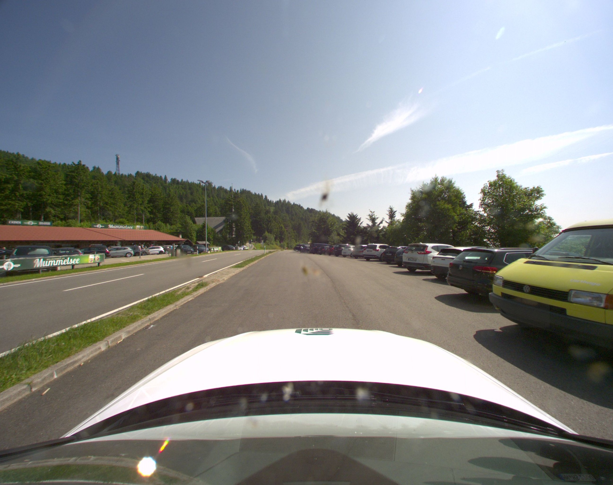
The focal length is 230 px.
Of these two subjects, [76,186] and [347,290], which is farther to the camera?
[76,186]

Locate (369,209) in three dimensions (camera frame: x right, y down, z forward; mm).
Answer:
(11184, -5782, 43266)

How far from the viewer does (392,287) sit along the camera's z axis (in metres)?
7.84

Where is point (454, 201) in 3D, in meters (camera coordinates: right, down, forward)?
(14.23, -3.84, 22.75)

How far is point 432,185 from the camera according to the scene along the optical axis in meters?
23.7

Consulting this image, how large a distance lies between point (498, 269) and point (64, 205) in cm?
10159

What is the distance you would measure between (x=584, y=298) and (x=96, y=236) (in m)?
69.0

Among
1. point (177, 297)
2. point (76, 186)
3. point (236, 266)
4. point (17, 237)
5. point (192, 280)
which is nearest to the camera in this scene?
point (177, 297)

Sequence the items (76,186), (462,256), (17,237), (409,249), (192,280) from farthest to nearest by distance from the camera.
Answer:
(76,186), (17,237), (409,249), (192,280), (462,256)

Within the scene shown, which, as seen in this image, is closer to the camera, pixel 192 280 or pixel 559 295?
pixel 559 295

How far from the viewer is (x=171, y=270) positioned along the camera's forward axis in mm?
13316

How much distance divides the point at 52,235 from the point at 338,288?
209 ft

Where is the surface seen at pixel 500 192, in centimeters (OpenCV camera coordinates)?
(1729, -436, 2095)

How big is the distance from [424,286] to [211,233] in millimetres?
80240

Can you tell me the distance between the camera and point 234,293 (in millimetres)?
7046

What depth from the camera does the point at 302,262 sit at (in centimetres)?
1884

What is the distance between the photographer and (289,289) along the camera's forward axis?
7553 millimetres

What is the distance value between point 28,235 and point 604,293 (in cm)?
6896

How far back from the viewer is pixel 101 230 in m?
53.8

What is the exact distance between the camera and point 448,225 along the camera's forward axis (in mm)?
24128

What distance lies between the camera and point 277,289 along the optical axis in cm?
748

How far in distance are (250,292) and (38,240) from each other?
60117 mm

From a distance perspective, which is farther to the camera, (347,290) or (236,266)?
(236,266)
